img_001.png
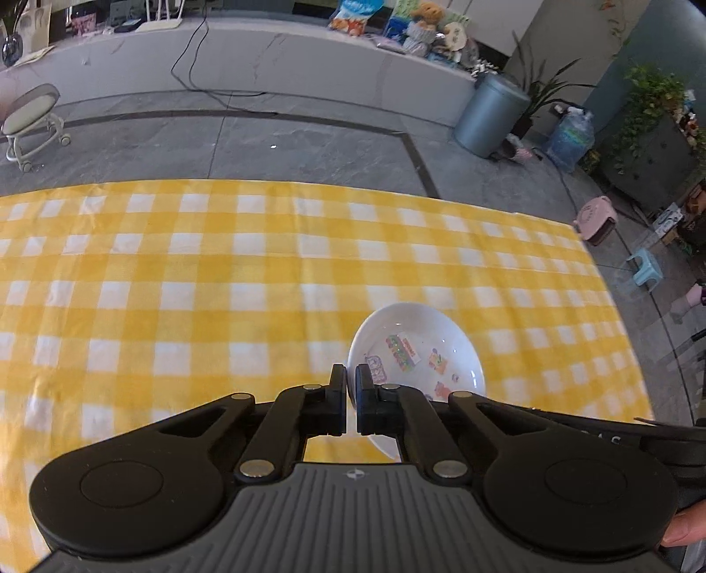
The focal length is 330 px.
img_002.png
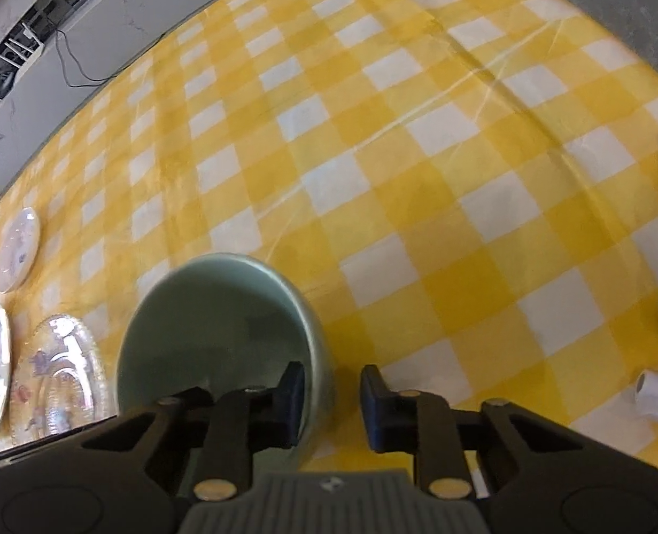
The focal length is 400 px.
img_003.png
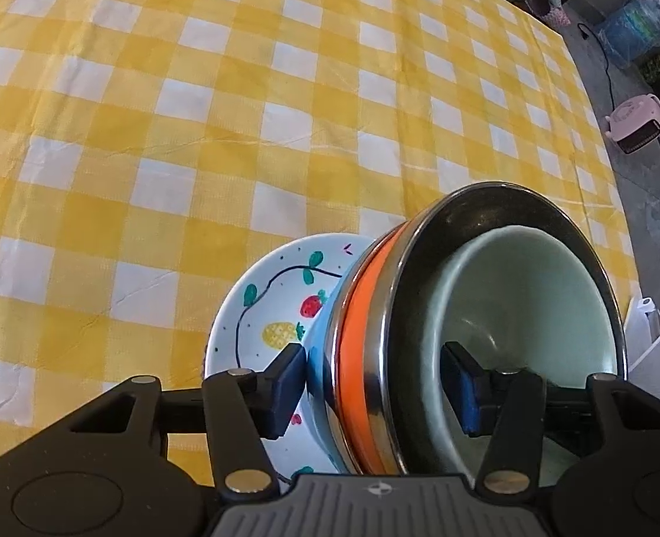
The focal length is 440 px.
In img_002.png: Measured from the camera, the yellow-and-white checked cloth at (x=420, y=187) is 19.2cm away.
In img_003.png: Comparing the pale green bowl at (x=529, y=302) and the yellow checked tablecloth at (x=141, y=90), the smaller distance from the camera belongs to the pale green bowl.
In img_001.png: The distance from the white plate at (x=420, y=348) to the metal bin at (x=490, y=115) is 152.1cm.
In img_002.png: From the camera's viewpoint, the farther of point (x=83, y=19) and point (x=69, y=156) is point (x=83, y=19).
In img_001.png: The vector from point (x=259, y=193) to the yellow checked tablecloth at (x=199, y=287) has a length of 13.5cm.
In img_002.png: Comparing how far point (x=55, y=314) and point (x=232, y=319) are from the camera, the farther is point (x=55, y=314).
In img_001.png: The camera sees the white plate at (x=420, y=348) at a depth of 19.4cm.
